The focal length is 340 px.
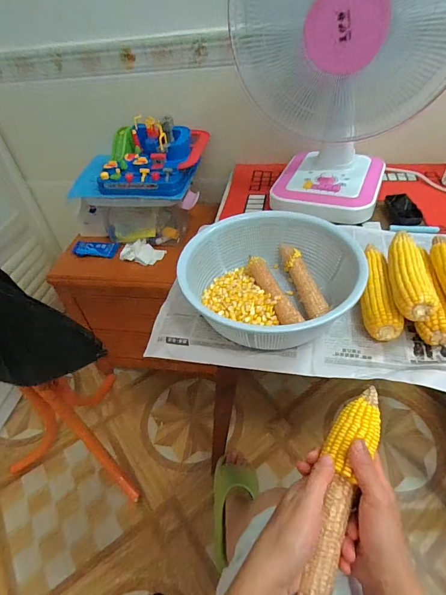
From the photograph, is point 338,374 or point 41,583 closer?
point 338,374

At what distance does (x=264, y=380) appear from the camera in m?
1.223

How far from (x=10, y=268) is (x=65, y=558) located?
0.906 meters

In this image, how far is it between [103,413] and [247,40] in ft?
3.765

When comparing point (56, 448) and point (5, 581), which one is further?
point (56, 448)

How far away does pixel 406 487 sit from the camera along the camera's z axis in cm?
92.8

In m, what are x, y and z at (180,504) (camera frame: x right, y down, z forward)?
(-0.118, 0.576, 0.949)

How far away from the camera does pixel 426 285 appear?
48.7 centimetres

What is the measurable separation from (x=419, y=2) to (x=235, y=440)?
3.617 ft

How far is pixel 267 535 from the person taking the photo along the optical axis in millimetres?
303

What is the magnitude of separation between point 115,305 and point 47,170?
0.625m

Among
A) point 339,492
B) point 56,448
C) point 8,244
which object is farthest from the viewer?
point 8,244

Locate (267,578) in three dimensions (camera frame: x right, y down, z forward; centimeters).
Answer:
(3.7, 23.5, 28.6)

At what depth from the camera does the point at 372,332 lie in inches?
20.52

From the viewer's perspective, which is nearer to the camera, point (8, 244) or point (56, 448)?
point (56, 448)

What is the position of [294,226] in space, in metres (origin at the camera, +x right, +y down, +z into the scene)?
(0.134, -0.132, 0.636)

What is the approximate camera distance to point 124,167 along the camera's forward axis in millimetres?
880

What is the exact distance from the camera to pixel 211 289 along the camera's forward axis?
0.618m

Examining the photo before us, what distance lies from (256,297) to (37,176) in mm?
1056

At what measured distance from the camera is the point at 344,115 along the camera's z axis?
30.12 inches

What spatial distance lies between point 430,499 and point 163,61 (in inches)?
53.07

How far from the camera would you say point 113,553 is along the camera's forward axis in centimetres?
88.2

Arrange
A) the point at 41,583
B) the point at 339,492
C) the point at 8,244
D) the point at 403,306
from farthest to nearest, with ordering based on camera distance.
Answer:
the point at 8,244, the point at 41,583, the point at 403,306, the point at 339,492
